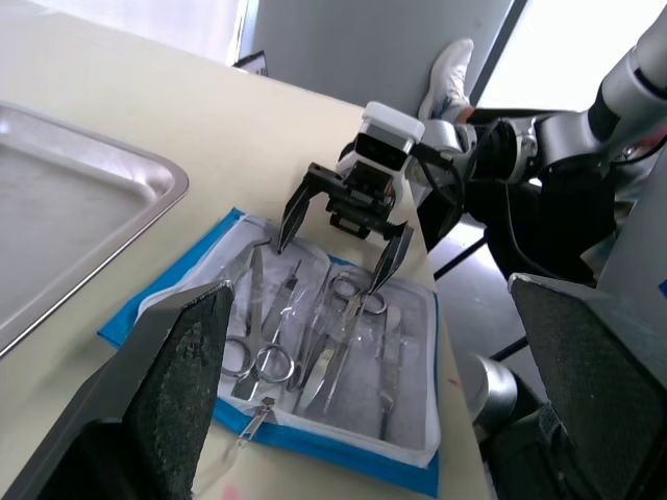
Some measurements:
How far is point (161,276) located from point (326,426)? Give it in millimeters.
About 138 millimeters
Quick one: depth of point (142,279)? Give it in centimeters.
About 26.1 centimeters
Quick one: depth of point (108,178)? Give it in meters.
About 0.335 meters
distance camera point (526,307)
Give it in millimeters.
About 95 millimeters
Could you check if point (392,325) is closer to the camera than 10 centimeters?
Nope
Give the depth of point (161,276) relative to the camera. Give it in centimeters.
About 25.8 centimeters
